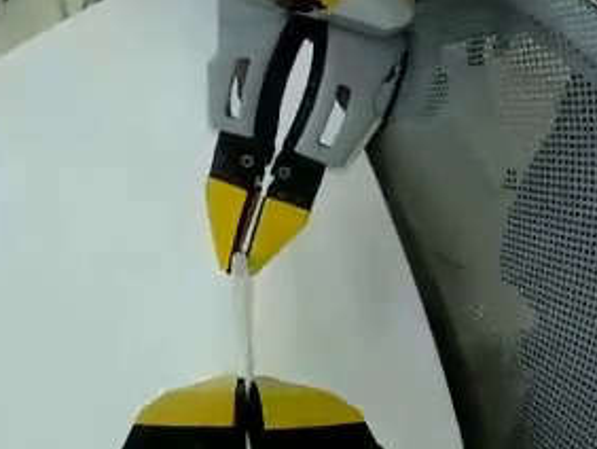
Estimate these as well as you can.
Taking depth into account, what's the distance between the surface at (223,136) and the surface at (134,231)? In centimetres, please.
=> I'd say 20.0cm.
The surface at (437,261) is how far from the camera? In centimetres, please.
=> The depth is 30.5cm.
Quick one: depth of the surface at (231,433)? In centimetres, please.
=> 8.7cm, roughly.
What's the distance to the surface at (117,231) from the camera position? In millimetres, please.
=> Close to 375mm.
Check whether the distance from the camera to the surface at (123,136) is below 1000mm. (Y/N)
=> Y
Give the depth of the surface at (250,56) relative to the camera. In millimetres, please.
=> Maybe 189mm.
